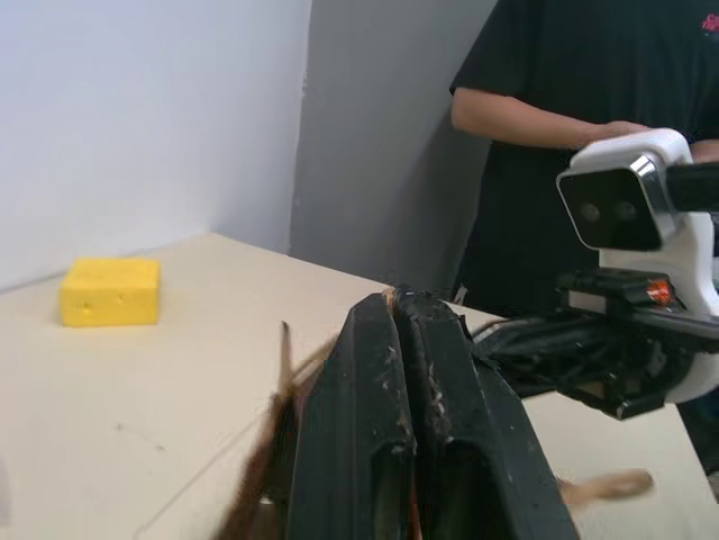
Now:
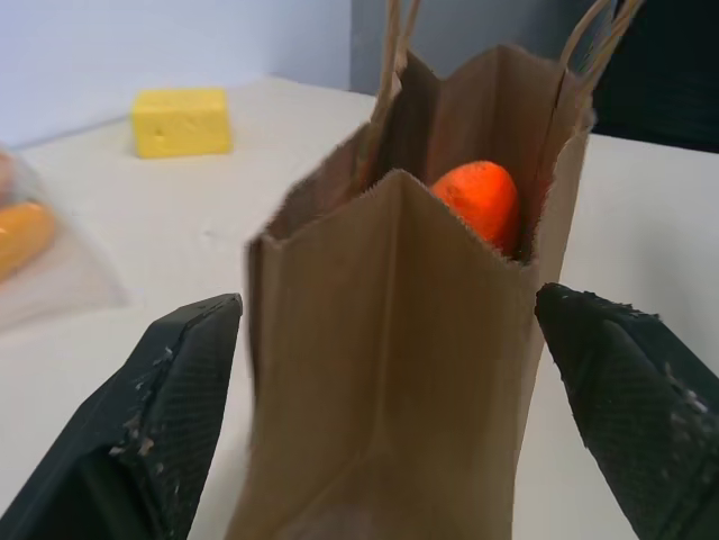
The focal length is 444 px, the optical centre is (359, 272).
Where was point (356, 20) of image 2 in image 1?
[299, 185]
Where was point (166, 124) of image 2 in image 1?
[96, 298]
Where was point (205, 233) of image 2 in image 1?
[110, 428]
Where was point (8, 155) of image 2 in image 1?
out of view
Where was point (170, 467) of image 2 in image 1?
on the gripper
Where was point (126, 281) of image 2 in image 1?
[12, 493]
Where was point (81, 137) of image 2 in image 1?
[7, 298]
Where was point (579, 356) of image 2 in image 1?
on the gripper
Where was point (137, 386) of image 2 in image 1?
on the gripper
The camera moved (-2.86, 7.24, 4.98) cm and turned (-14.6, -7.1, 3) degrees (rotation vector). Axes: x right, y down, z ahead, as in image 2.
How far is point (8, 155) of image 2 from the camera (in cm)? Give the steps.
Same point in image 1: out of view, so can't triangulate
Estimated depth ≈ 34.4 cm
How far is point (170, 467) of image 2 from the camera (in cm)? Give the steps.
Same point in image 1: it moves with the camera, so can't triangulate
Estimated depth ≈ 6.4 cm
